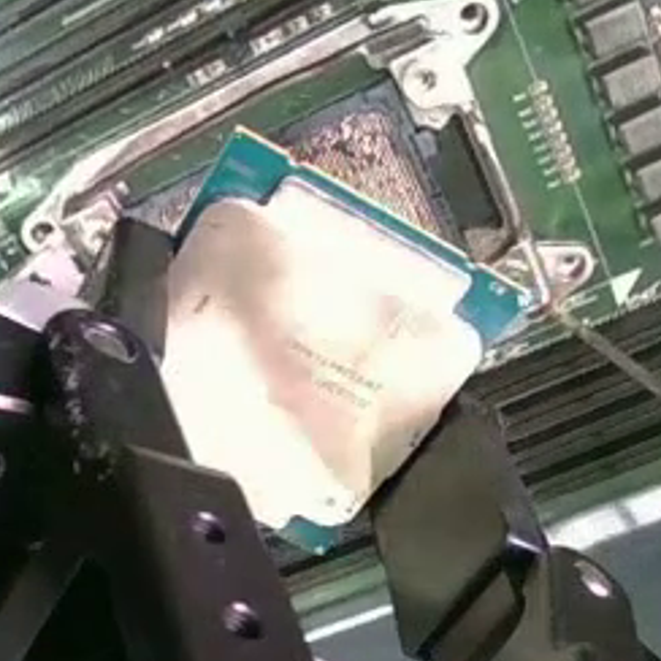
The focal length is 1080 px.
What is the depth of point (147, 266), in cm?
13.9
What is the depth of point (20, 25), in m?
0.199
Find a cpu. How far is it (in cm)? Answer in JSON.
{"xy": [321, 356], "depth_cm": 14.7}
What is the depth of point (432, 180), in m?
0.213
